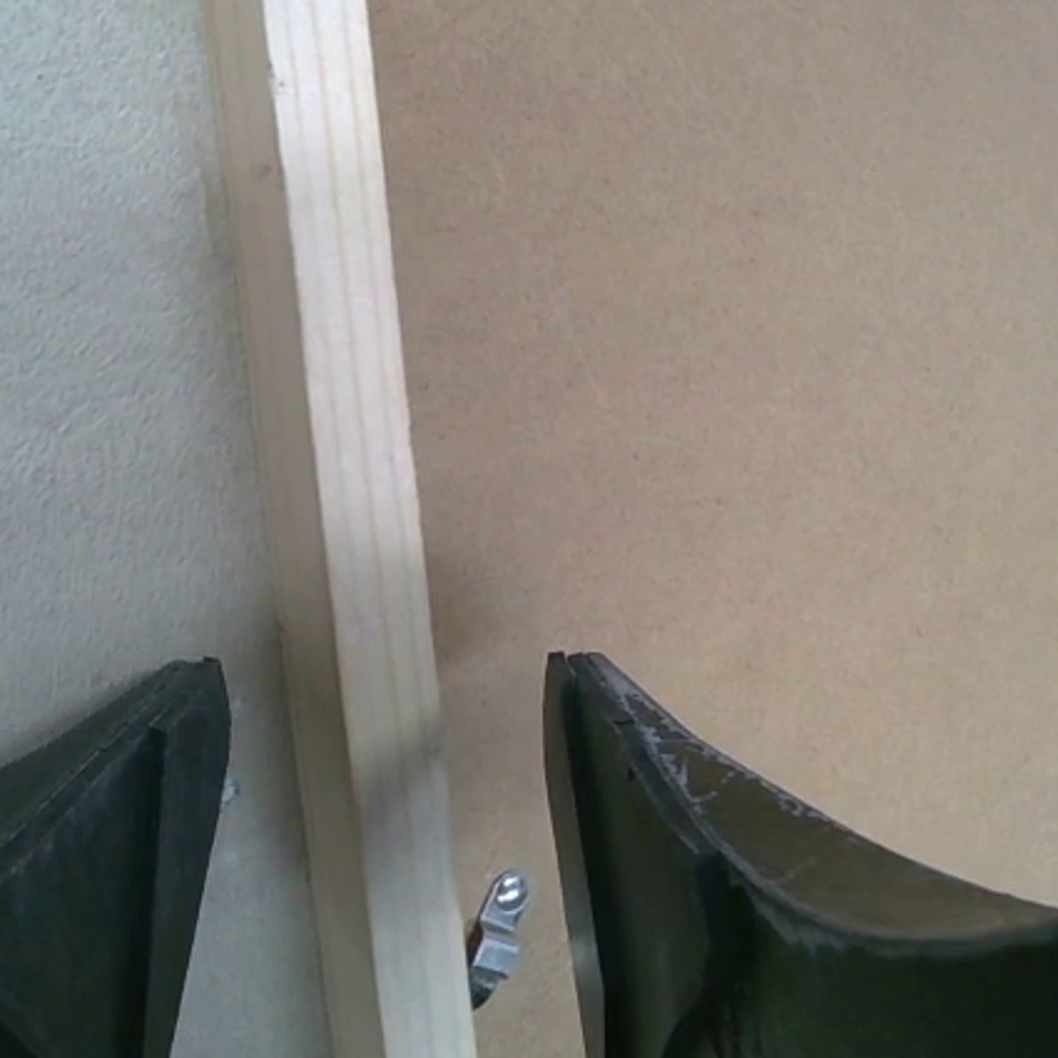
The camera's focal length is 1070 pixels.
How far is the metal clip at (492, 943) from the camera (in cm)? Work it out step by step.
Actual size ≈ 2.3 cm
Endpoints: (480, 1008), (506, 873)
Size in pixels = √((506 - 480)² + (1008 - 873)²) = 137 px
Depth = focal length · actual size / size in pixels = 1070 · 2.3 / 137 = 18.0 cm
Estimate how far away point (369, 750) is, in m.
0.15
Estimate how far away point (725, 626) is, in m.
0.20
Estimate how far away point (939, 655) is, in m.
0.24
